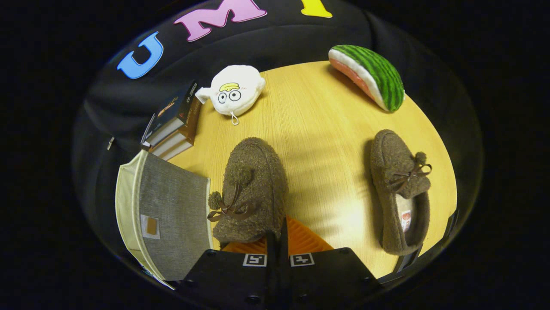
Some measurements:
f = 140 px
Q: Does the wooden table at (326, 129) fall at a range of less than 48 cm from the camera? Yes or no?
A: Yes
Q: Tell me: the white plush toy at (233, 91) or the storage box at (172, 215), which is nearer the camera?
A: storage box
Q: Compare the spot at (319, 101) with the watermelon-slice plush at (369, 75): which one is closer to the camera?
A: watermelon-slice plush at (369, 75)
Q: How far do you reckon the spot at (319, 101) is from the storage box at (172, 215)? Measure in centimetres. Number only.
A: 40.7
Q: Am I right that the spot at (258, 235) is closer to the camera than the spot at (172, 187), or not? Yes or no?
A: Yes
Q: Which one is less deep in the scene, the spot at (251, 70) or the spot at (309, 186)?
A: spot at (309, 186)
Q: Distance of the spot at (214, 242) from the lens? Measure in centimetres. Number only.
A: 22.2
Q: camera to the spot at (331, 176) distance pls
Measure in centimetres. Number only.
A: 22.4
